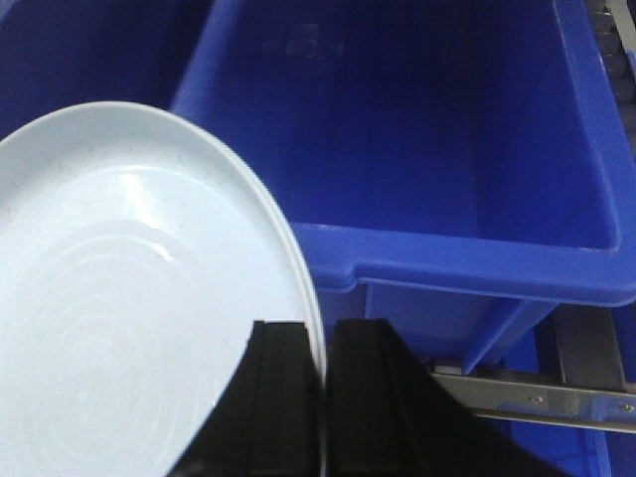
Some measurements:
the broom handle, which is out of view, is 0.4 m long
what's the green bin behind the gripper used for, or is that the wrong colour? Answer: wrong colour, the bin is blue
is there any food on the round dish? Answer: no, the dish is empty.
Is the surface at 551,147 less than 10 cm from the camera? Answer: No
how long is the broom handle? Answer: the broom handle is 0.4 m long.
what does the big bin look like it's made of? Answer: it looks like it's made of smooth plastic.
